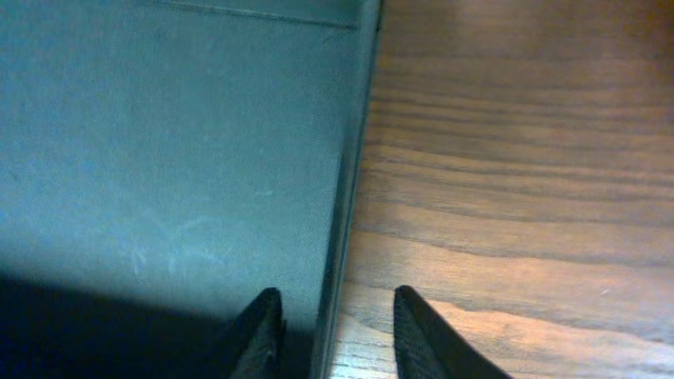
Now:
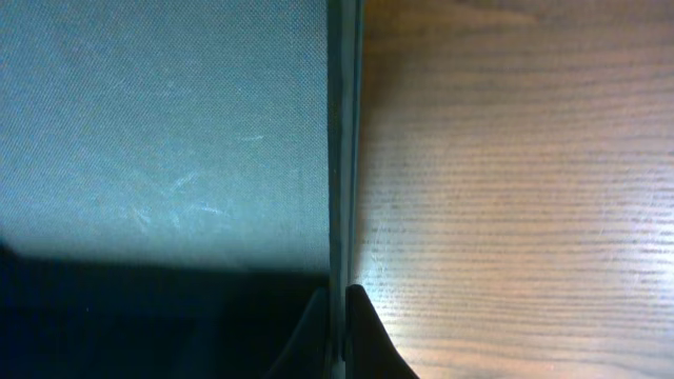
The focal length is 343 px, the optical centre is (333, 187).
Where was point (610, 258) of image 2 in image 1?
out of view
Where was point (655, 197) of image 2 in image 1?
out of view
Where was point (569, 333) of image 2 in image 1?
out of view
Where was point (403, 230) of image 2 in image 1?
out of view
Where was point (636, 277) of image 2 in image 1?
out of view
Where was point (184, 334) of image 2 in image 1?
out of view
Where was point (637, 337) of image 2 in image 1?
out of view
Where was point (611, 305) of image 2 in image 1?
out of view
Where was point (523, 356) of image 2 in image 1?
out of view
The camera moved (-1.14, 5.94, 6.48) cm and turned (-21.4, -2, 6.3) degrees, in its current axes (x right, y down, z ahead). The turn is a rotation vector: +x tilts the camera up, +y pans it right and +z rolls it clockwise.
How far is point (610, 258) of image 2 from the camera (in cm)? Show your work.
Match in image 1: out of view, so can't triangulate
Depth ~ 14.8 cm
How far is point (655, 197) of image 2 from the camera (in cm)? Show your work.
Match in image 1: out of view, so can't triangulate
Depth ~ 13.3 cm
